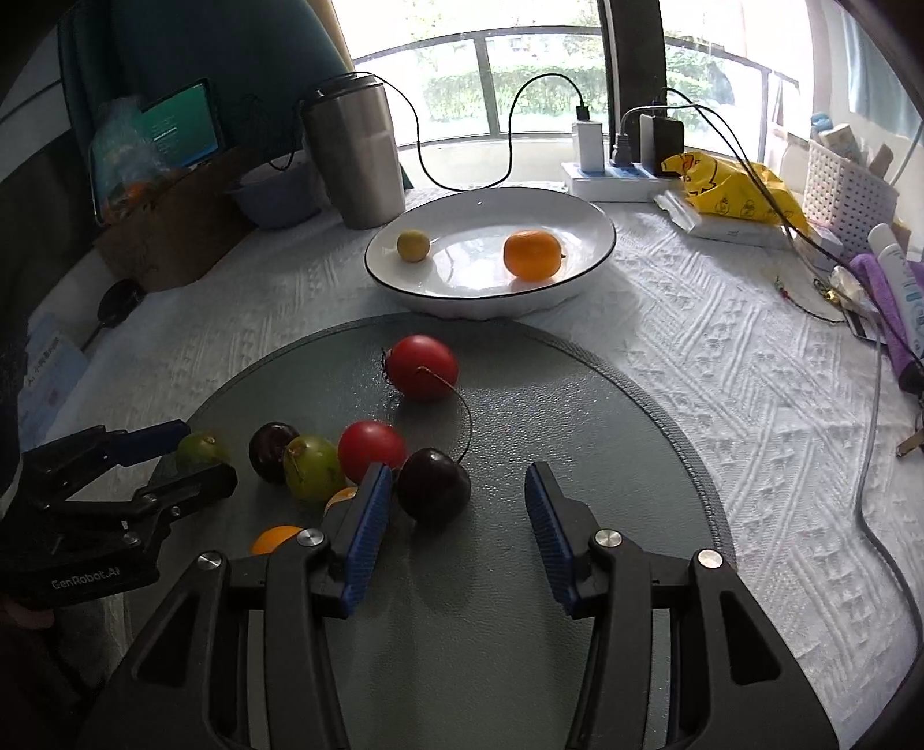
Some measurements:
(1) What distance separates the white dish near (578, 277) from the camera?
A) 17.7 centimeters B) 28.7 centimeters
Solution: A
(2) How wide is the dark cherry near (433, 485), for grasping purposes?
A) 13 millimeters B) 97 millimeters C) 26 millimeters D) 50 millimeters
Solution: C
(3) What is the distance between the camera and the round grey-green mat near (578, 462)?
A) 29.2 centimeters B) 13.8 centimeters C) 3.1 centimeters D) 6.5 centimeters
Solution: B
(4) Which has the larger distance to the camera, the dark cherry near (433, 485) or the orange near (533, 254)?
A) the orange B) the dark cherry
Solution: A
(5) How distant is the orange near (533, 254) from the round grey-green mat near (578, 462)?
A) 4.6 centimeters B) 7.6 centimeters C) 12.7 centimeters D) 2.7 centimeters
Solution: C
